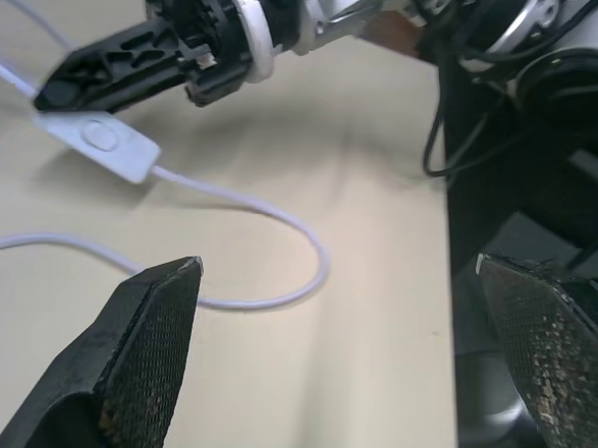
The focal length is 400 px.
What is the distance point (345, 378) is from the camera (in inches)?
7.49

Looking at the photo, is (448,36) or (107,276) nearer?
(107,276)

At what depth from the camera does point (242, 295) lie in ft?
0.686

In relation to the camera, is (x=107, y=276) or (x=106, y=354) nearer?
(x=106, y=354)

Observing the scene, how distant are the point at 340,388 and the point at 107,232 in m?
0.145

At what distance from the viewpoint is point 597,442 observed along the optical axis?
6.1 cm

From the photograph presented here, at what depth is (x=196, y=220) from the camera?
0.237m

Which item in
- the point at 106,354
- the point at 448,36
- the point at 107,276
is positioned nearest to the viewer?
the point at 106,354

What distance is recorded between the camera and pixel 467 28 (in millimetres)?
257

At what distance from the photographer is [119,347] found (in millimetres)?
63

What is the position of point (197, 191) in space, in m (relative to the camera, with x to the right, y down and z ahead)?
(-0.063, -0.020, 0.253)

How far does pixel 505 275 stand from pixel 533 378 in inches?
0.90

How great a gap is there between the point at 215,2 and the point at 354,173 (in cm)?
16.0

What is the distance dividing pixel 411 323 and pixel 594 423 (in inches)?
6.50

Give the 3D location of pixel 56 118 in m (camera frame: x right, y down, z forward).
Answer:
(-0.118, -0.051, 0.198)

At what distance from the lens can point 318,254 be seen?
0.802 ft

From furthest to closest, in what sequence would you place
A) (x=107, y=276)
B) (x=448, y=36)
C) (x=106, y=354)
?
(x=448, y=36) → (x=107, y=276) → (x=106, y=354)

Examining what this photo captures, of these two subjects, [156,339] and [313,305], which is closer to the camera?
[156,339]

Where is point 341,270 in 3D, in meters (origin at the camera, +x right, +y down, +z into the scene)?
(0.026, 0.028, 0.239)

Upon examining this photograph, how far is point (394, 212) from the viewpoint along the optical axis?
0.967 ft

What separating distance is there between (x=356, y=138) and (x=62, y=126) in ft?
0.751

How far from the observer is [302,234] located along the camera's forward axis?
9.93 inches

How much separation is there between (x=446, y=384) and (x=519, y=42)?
21.7 cm
